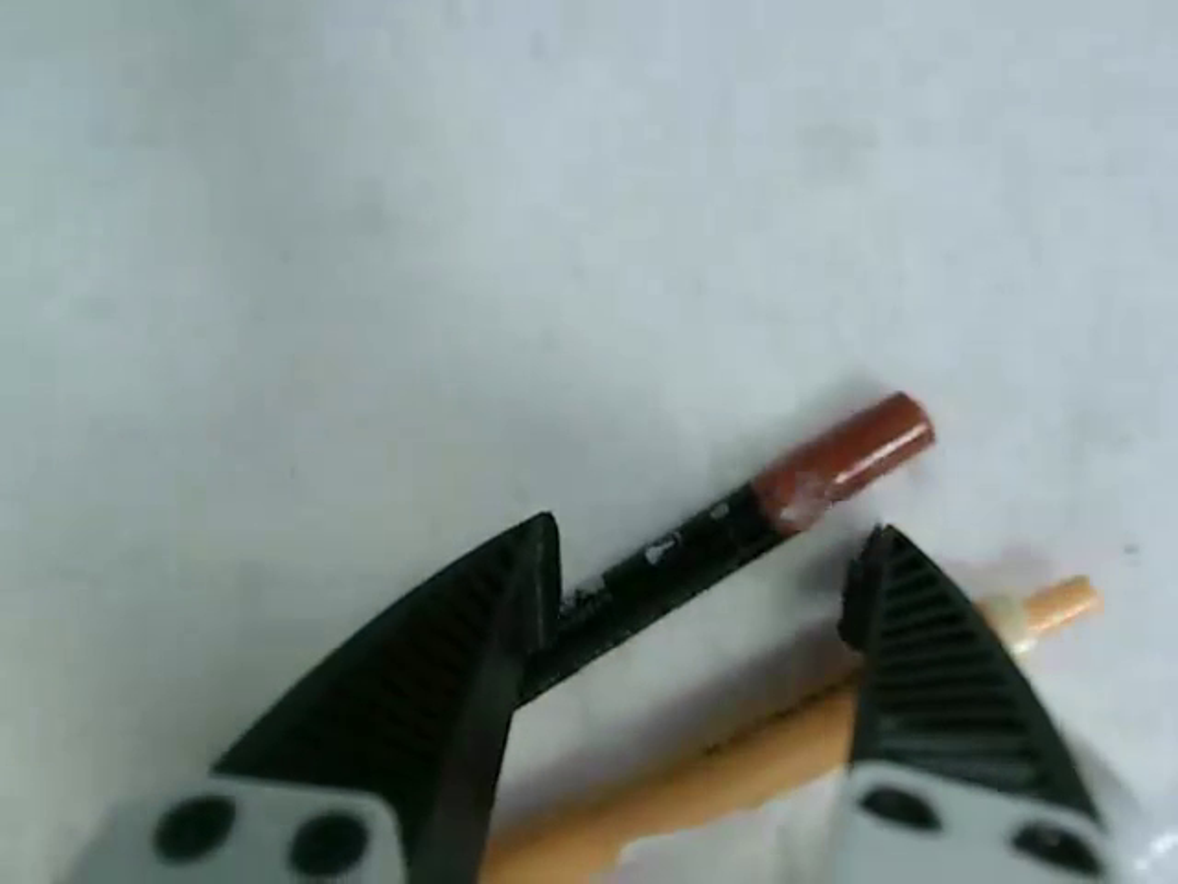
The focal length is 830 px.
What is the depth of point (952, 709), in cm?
9.4
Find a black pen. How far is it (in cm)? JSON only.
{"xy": [700, 538], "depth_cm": 14.0}
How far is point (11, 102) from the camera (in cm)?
16.6
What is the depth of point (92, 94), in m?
0.163
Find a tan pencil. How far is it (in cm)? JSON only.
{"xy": [737, 783], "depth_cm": 13.7}
